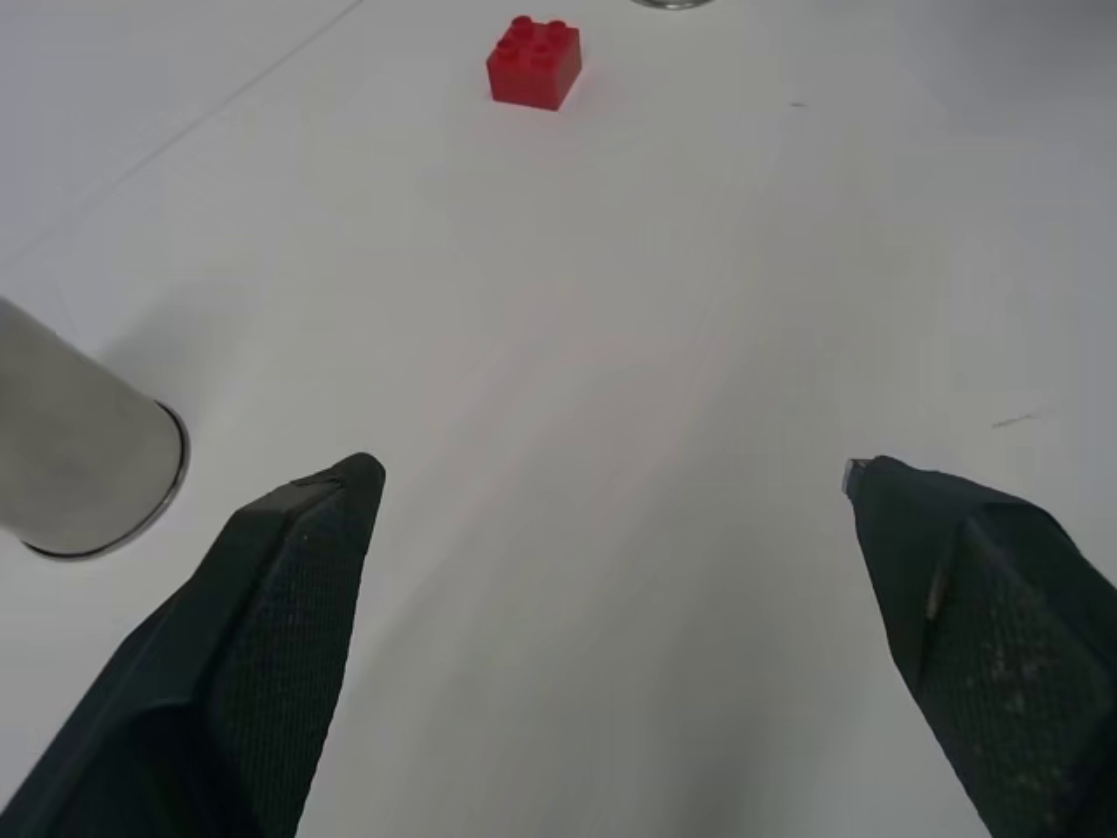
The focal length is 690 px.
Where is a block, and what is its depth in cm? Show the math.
Pixel: (536, 63)
Edges: (488, 55), (580, 69)
Apparent span = √((580 - 488)² + (69 - 55)²) = 93 px
Physical span ≈ 3.9 cm
Depth = focal length × physical span / apparent span = 690 × 3.9 / 93 = 28.9 cm
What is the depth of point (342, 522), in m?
0.086
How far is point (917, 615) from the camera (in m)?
0.080
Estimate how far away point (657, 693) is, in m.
0.162
